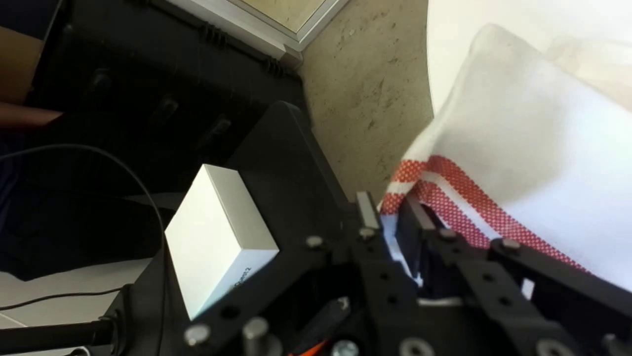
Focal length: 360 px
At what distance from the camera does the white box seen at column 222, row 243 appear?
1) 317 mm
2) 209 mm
1)
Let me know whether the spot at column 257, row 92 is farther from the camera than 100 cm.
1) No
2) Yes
2)
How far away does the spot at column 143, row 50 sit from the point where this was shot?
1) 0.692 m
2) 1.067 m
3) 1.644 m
2)
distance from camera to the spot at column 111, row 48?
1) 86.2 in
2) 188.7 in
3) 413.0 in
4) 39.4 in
4)
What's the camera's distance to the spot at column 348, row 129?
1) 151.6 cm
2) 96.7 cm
1)
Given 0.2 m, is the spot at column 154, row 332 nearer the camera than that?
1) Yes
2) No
2)
